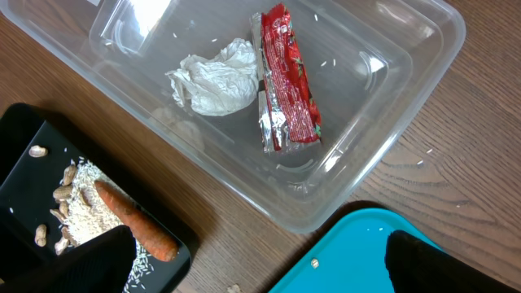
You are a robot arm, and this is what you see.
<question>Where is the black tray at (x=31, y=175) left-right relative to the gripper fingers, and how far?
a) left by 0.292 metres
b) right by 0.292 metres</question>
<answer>a) left by 0.292 metres</answer>
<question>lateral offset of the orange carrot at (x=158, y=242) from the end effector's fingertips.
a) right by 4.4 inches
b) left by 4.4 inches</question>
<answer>b) left by 4.4 inches</answer>
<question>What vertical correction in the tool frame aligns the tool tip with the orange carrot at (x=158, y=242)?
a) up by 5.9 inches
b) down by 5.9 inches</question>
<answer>b) down by 5.9 inches</answer>
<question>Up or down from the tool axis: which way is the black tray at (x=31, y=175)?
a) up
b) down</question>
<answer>b) down</answer>
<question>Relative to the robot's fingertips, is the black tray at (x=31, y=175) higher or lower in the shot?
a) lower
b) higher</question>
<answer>b) higher</answer>
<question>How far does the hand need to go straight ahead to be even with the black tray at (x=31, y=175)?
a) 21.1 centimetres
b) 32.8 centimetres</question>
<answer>a) 21.1 centimetres</answer>
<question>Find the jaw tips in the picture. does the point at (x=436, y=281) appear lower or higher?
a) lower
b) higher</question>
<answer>a) lower</answer>
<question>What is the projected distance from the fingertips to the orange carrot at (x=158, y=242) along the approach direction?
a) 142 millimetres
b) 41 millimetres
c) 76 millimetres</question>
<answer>a) 142 millimetres</answer>
